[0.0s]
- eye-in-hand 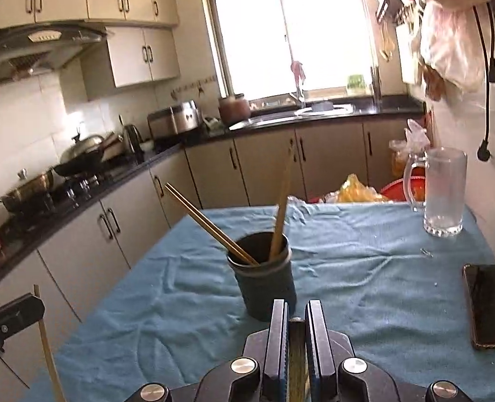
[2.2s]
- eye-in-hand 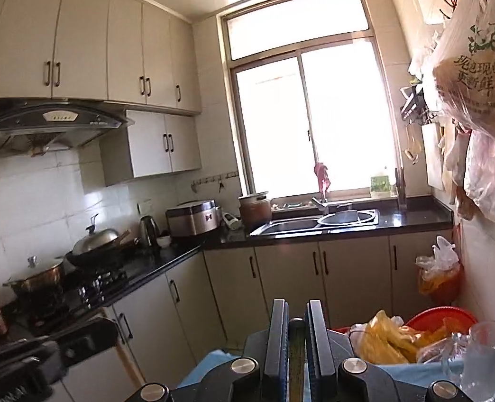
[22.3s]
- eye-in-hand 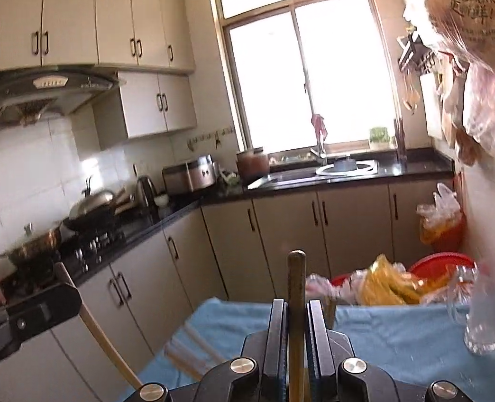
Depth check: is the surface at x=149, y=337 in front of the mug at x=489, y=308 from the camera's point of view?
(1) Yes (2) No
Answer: (2)
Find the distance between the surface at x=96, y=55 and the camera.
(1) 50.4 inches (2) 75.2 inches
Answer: (1)
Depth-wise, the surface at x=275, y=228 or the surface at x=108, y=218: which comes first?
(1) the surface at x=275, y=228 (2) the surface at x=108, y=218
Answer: (2)
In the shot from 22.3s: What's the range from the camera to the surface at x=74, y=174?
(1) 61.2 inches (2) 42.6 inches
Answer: (1)
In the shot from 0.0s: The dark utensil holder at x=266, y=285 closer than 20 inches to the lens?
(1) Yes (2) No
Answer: (1)
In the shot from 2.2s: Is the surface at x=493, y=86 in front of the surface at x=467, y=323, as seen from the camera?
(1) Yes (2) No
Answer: (1)
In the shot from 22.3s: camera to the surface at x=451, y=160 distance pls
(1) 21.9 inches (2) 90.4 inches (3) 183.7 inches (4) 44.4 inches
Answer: (4)
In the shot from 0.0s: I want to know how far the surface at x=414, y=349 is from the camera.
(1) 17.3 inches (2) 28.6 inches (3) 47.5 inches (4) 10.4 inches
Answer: (4)
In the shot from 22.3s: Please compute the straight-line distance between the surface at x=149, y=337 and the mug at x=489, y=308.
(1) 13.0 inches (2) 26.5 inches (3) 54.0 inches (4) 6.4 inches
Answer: (3)
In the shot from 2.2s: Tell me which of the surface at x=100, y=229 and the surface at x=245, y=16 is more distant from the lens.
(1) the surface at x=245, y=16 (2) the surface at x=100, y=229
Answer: (1)
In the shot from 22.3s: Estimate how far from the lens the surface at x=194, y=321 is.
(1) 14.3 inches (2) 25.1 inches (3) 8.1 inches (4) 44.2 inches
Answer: (2)
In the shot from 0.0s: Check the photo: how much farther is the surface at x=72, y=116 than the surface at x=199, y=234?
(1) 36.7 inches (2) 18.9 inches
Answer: (1)
